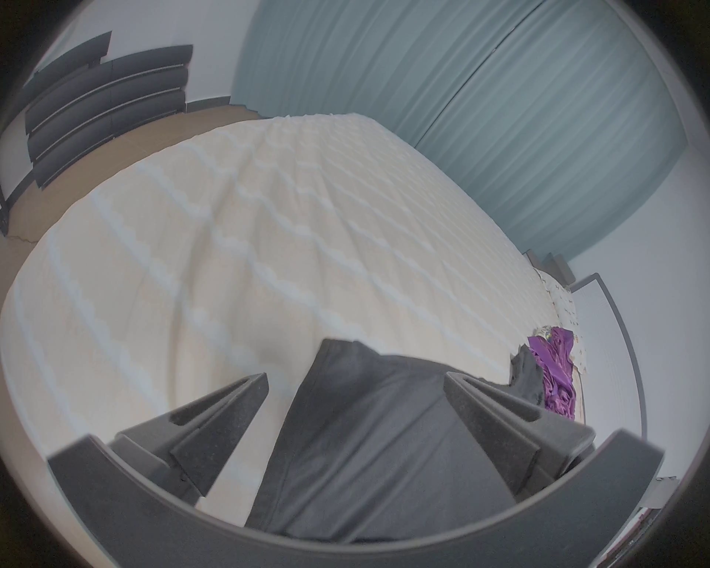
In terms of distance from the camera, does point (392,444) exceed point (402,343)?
No

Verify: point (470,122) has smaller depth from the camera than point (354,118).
No

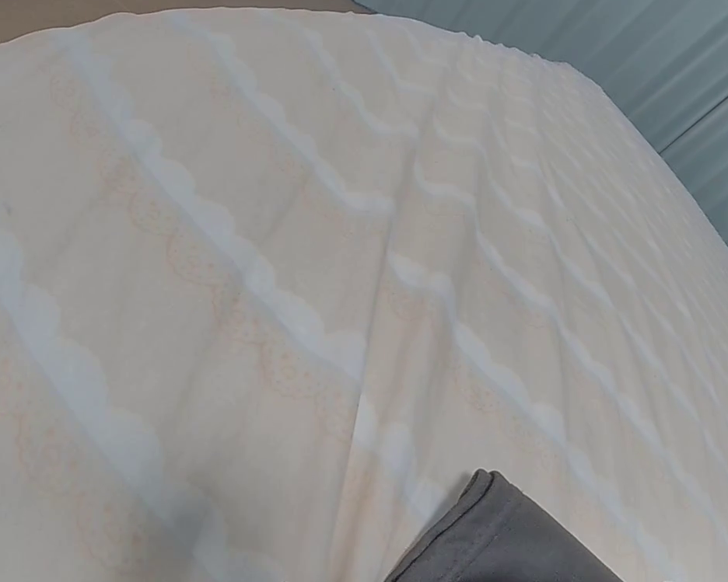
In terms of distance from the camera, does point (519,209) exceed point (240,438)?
Yes

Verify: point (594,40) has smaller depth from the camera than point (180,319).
No

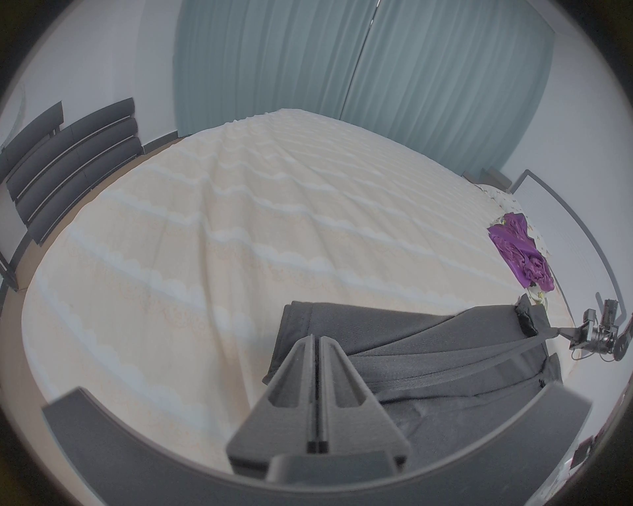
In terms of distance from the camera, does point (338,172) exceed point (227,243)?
Yes

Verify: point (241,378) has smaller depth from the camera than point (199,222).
Yes

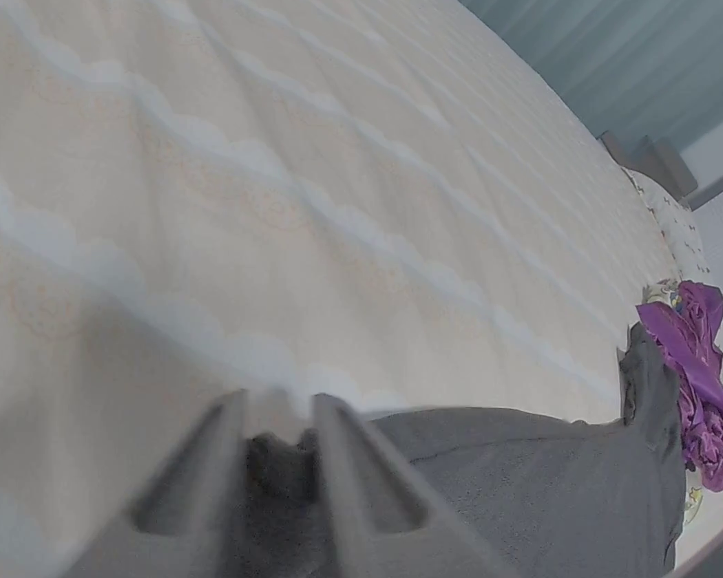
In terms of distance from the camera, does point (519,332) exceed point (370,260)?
Yes

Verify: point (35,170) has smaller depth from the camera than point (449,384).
Yes

